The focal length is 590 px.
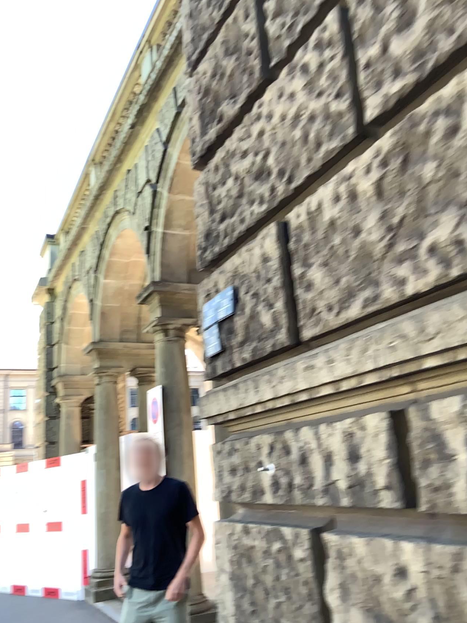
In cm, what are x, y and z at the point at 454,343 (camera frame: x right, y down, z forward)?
(47, 7, 125)

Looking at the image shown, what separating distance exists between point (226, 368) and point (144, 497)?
1.73 m

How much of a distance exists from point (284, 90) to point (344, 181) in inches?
21.1

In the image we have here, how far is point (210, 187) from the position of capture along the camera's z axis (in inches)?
101

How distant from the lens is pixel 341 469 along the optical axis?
164 centimetres

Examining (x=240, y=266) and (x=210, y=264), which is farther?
(x=210, y=264)

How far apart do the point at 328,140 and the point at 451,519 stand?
1.13 m

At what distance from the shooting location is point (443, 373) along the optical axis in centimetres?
141

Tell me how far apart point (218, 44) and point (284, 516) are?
1966mm

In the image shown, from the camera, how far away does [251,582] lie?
2077mm

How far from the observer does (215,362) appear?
7.82 feet

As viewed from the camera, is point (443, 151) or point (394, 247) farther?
point (394, 247)

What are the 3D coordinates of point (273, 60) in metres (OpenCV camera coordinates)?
(0.14, -0.90, 2.13)

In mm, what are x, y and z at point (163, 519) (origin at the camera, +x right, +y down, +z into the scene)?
(-425, 1262, 3530)

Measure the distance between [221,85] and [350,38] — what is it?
0.90 m

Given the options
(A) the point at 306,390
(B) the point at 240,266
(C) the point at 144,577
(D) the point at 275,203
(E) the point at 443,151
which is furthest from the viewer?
(C) the point at 144,577

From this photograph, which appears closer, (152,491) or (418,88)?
(418,88)

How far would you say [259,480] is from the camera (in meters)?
2.04

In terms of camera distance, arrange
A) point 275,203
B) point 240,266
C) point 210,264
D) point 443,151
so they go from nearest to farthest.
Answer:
point 443,151
point 275,203
point 240,266
point 210,264

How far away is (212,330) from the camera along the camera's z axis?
7.95 feet

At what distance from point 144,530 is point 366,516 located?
235 cm

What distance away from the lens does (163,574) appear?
11.6ft

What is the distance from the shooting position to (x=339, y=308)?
67.2 inches
